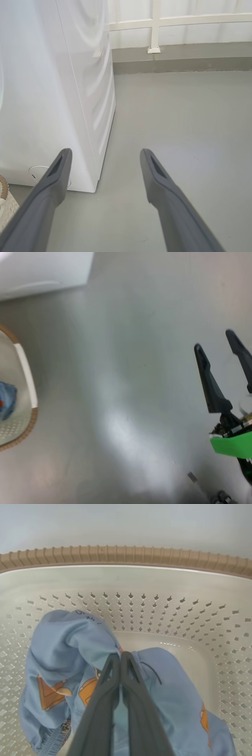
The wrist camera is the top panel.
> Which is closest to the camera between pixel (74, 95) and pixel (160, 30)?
Pixel (74, 95).
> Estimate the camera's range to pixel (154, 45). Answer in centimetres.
92.5 cm.
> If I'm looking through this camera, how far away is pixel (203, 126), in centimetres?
60.3 cm.
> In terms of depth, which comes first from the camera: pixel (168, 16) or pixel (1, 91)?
Pixel (1, 91).
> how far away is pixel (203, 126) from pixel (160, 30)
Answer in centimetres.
64.0 cm.
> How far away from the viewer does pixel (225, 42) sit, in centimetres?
101.4 cm.
